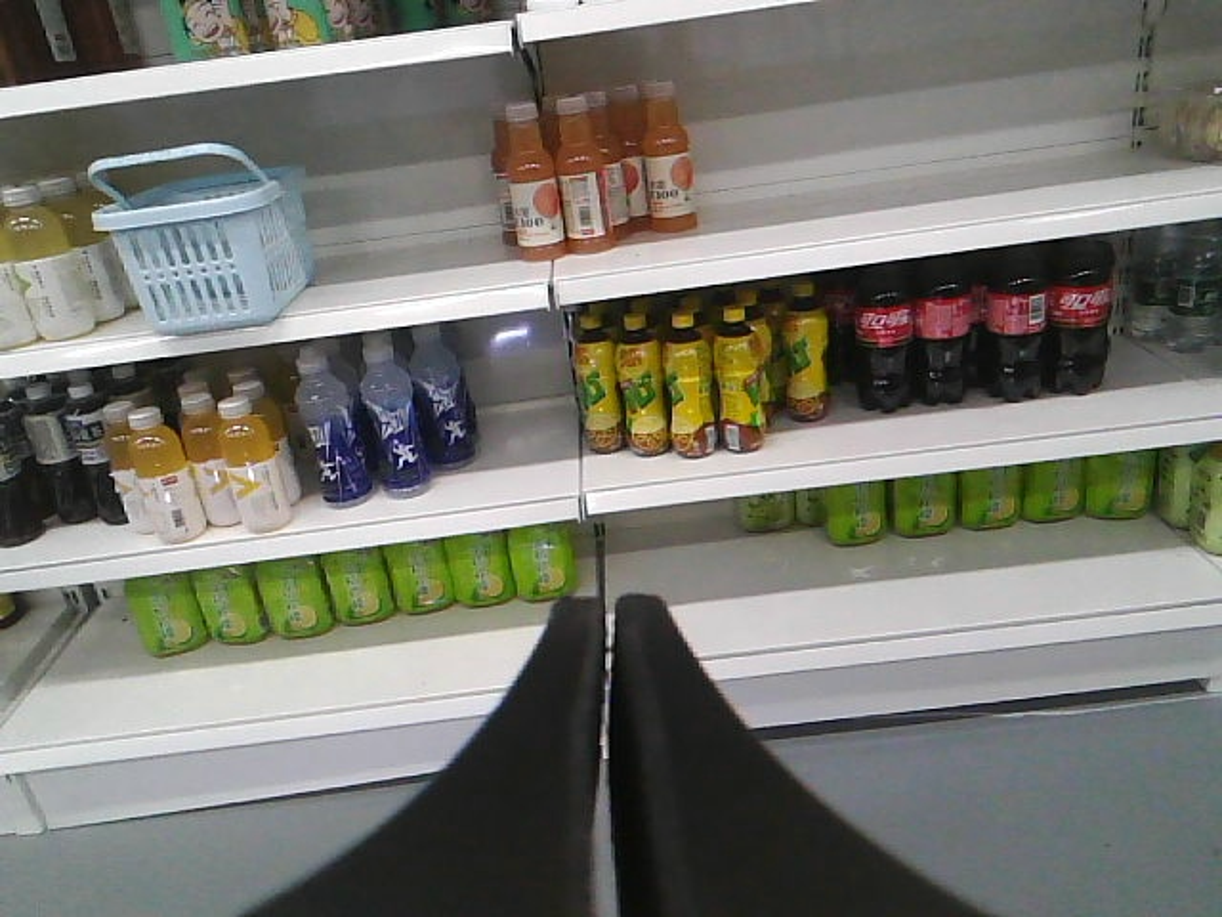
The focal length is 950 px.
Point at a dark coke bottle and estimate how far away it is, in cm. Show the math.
Pixel: (1075, 339)
Edges: (1048, 314), (1107, 318)
Size in pixels = sqrt((1107 - 1048)^2 + (318 - 314)^2) = 59 px
Real size: about 7.7 cm
Distance from the camera = focal length * real size / size in pixels = 950 * 7.7 / 59 = 124.0 cm
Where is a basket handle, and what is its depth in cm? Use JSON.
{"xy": [96, 176], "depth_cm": 106.1}
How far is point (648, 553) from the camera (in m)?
1.411
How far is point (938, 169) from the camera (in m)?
1.441
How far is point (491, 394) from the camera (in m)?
1.415
